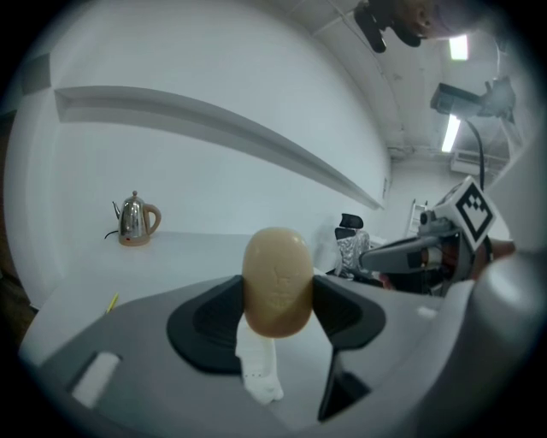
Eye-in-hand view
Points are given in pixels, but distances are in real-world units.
Estimate the distance that separates point 330,267 and point 379,221. Reply in plain English.
roughly 2466 mm
the depth at point 312,156? Reply in plain English.
It's about 954 mm away.
What's the distance to point 379,221 from the camera position? Reply in plain English.
Estimated at 3055 mm.
Point 385,219 and point 300,168: which of them is farther from the lens? Reply in plain English.
Point 385,219, it's more distant.
Range to point 160,216? Reply in plain English.
Close to 483 mm.
